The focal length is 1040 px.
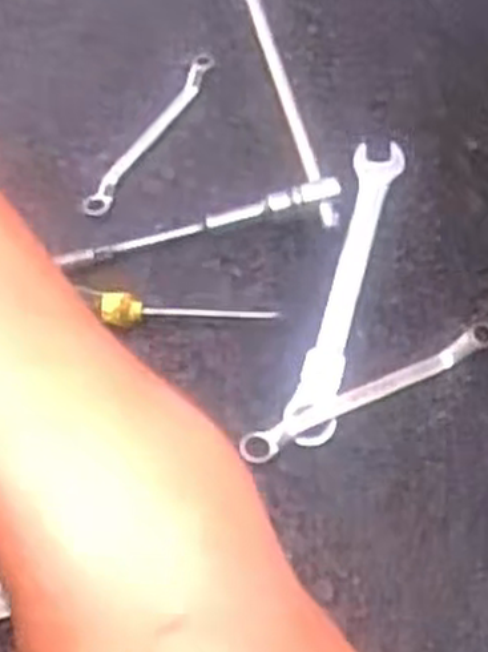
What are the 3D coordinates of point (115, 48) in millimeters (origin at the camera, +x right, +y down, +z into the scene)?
(-97, -213, 839)

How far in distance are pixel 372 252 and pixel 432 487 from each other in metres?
0.170

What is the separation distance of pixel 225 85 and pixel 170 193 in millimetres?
93

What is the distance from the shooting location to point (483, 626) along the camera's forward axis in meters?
0.616

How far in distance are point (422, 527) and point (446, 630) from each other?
0.221 feet

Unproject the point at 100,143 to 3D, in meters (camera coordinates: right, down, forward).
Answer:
(-0.104, -0.134, 0.803)

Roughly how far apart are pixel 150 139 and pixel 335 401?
25.0 cm

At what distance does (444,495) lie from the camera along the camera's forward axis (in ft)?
2.174

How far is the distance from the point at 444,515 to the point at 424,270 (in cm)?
17.1

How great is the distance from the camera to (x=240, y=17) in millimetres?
844

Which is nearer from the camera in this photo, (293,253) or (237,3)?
(293,253)

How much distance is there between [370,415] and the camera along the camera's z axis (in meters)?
0.682

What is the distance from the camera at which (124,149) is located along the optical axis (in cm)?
79.0

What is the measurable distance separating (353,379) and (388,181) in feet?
0.526

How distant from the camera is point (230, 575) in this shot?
0.694 ft

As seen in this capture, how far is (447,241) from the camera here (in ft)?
2.373

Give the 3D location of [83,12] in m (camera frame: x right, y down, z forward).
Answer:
(-0.126, -0.249, 0.873)

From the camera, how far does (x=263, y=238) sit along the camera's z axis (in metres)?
0.729

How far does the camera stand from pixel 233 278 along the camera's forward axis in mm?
720
